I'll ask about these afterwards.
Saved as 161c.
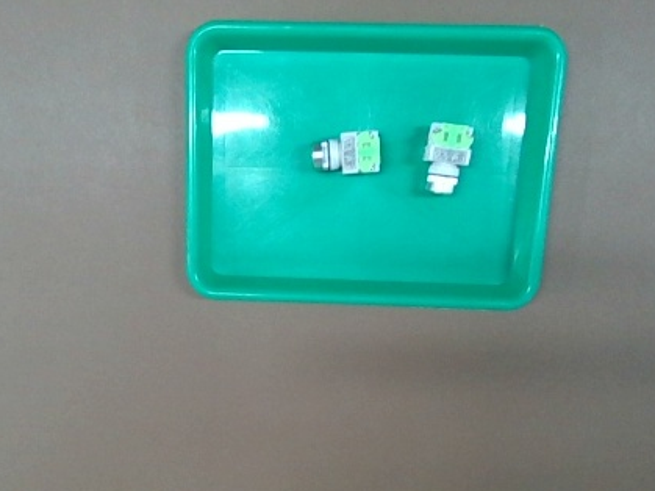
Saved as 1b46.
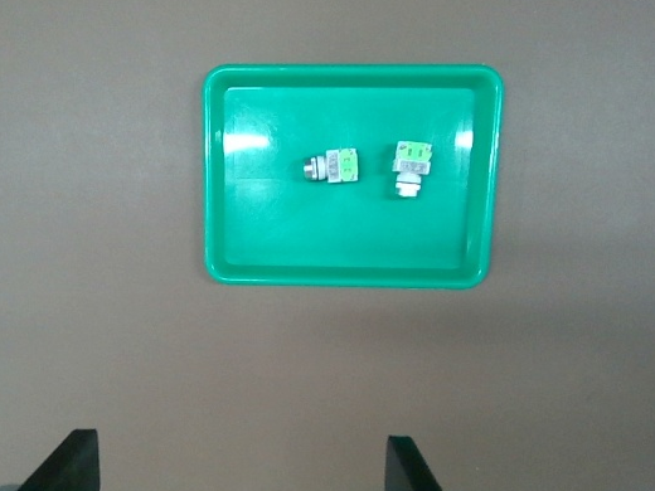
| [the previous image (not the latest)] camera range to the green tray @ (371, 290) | 59.8 cm. |
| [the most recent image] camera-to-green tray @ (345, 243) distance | 60.4 cm. |
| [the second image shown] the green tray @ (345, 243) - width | 33.9 cm. |
